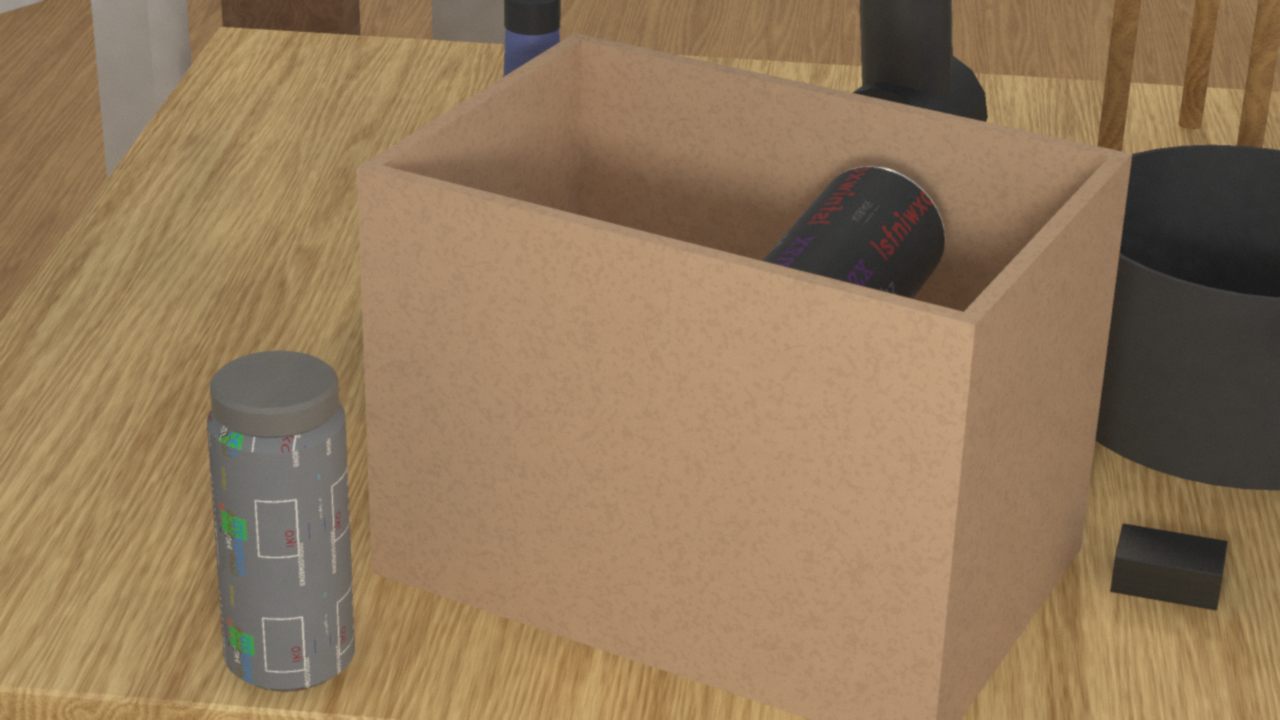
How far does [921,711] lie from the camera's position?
107.5 centimetres

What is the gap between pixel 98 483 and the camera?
1.275 metres

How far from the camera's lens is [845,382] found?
102.1 centimetres

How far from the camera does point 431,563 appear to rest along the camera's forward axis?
118.3 centimetres

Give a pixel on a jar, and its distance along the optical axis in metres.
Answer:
(281, 519), 1.067 metres

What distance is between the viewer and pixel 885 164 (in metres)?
1.191

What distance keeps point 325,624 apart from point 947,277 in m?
0.350

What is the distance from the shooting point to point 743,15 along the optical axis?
4.080m

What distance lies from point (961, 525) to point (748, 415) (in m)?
0.103

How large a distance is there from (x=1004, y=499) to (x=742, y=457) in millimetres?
121

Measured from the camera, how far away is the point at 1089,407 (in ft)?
3.877

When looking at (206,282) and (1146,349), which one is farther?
(206,282)

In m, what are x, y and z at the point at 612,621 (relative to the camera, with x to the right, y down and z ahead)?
(-0.013, 0.123, 1.142)

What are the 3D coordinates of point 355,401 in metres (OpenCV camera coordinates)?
(-0.159, 0.023, 1.357)

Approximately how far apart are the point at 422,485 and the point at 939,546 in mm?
267

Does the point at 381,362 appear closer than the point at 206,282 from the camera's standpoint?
Yes

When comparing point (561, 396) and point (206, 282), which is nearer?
point (561, 396)

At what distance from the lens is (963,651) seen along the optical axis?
1086mm
